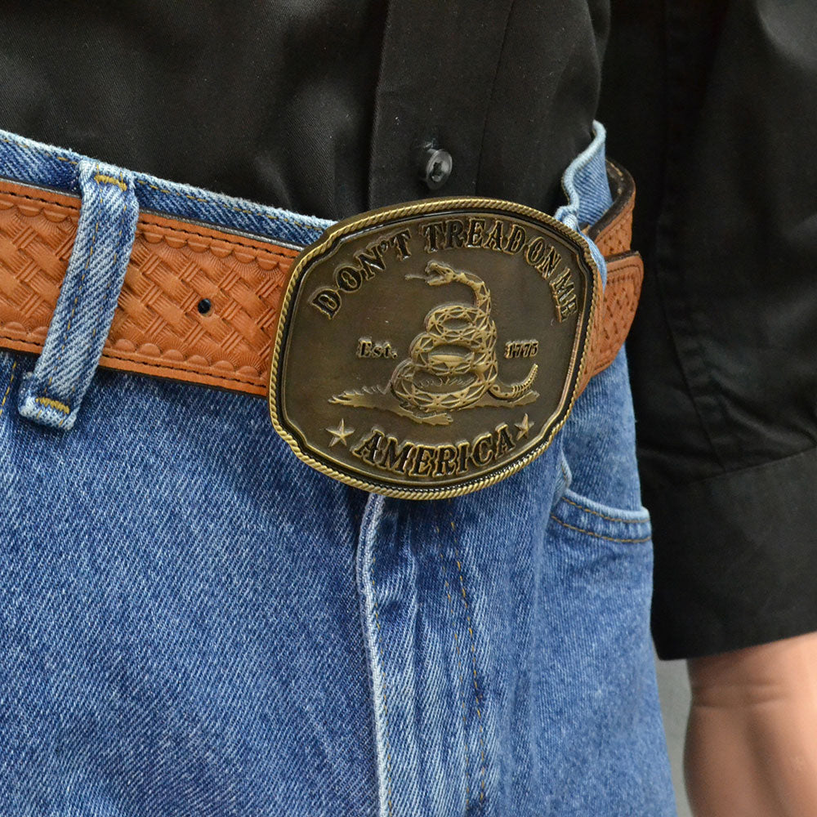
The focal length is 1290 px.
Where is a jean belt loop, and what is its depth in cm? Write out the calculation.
Location: (84, 296)
Opposite edges: (50, 426), (118, 169)
Apparent span = √((118 − 50)² + (426 − 169)²) = 266 px
Physical span ≈ 6.6 cm
Depth = focal length × physical span / apparent span = 1290 × 6.6 / 266 = 32.0 cm
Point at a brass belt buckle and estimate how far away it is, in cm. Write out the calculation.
Location: (433, 345)
Opposite edges: (279, 430), (590, 254)
Apparent span = √((590 − 279)² + (430 − 254)²) = 357 px
Physical span ≈ 9.7 cm
Depth = focal length × physical span / apparent span = 1290 × 9.7 / 357 = 35.1 cm
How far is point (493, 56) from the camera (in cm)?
36.6
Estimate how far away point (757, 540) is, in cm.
50.2
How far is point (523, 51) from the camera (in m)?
0.370
